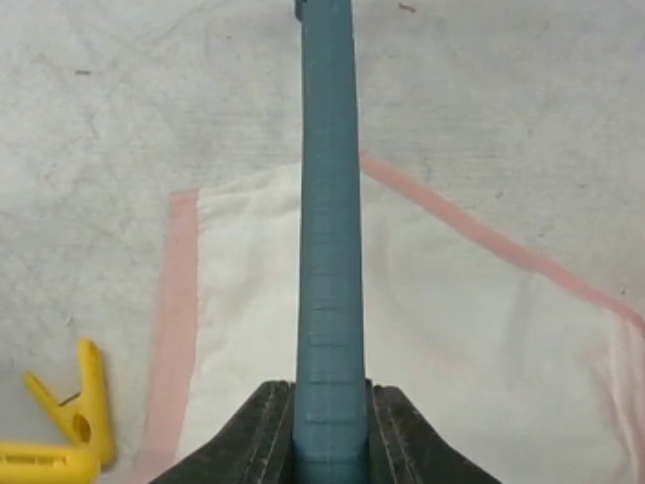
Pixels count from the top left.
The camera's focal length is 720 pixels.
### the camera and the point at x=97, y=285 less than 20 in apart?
Yes.

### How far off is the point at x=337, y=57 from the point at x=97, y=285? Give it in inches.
9.5 in.

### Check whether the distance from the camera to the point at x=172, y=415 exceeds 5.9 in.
Yes.

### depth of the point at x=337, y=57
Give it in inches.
5.8 in.

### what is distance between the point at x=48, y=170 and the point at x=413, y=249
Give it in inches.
8.3 in.

